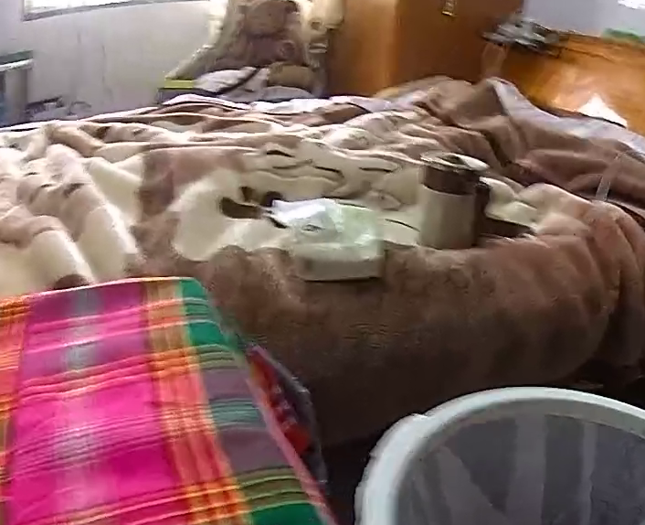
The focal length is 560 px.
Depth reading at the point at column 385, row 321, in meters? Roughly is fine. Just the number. 0.61
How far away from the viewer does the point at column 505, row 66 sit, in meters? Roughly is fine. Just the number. 1.88
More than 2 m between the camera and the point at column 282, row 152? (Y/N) N.
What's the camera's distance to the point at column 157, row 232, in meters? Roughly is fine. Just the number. 0.71
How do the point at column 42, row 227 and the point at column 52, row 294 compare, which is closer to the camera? point at column 52, row 294
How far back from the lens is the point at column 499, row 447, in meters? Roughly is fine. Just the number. 0.33
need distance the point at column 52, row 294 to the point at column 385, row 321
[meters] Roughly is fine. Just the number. 0.35
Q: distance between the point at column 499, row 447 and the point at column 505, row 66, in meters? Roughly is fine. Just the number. 1.84
